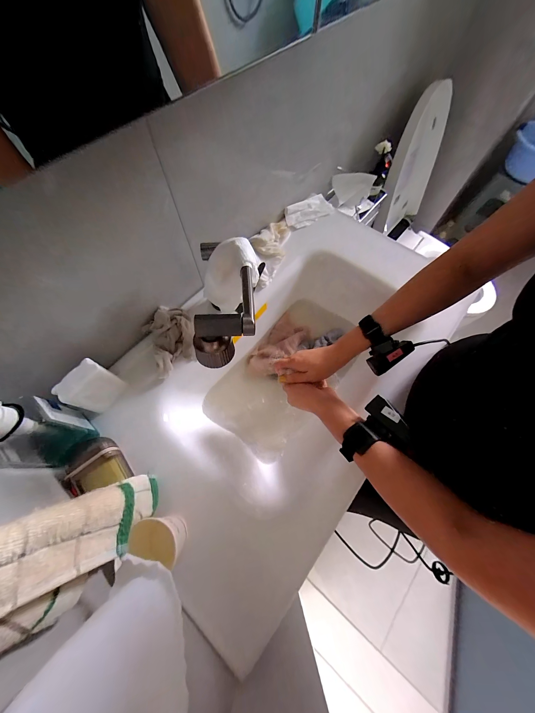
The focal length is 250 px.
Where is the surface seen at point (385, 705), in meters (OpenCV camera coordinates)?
(0.408, 1.204, 0.857)

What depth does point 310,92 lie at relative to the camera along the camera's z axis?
594 millimetres

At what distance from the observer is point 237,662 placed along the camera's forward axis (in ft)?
0.997

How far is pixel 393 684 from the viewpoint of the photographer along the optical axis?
0.873 m

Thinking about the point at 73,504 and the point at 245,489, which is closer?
the point at 73,504

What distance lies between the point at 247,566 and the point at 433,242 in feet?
4.563

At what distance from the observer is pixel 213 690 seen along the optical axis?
0.283m

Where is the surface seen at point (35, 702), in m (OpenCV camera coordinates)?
(-0.121, 0.181, 0.130)

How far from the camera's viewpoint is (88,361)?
1.211 feet

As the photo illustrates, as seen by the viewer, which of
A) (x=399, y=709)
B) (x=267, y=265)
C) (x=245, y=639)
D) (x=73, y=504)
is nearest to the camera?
(x=73, y=504)

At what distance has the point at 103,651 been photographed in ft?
0.550

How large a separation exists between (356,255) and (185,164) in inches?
19.77

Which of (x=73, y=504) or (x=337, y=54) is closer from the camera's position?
(x=73, y=504)

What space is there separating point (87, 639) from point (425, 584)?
128.7cm

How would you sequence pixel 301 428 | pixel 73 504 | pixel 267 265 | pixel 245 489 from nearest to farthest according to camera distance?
pixel 73 504, pixel 245 489, pixel 301 428, pixel 267 265

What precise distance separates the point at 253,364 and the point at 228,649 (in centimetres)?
44.6

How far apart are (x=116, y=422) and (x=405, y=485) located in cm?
44.9

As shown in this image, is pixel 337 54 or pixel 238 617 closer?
pixel 238 617

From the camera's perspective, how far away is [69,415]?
1.256 ft

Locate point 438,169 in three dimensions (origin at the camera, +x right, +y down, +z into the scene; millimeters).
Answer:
(705, -772, 1024)

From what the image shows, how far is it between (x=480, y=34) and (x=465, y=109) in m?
0.198

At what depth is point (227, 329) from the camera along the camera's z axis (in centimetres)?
29.8

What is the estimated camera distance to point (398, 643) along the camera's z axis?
90.8 cm
